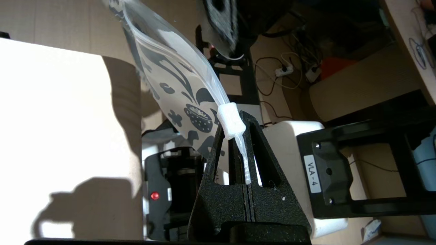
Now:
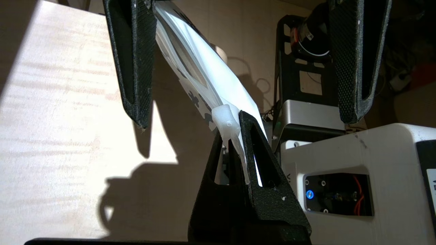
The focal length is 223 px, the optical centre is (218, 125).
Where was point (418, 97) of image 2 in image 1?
[326, 86]
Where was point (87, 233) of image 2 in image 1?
out of view
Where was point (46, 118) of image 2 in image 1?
out of view
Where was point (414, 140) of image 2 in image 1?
[295, 134]
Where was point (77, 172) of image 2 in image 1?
out of view
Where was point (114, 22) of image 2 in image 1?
moved
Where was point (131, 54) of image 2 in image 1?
moved
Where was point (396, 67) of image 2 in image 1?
[309, 61]
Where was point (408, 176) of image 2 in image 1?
[294, 163]
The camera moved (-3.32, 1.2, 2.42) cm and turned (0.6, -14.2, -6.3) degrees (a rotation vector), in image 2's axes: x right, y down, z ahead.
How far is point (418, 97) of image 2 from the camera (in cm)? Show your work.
Match in image 1: (326, 86)
Lens distortion: small
Without the rotation = (326, 86) rotated by (-0.6, 14.2, 6.3) degrees = (410, 99)
Parallax in x = 410 − 418 = -8 px, too small to triangulate
Depth ≈ 123.7 cm
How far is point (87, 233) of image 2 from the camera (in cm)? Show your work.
Match in image 1: out of view, so can't triangulate
Depth ≈ 18.1 cm
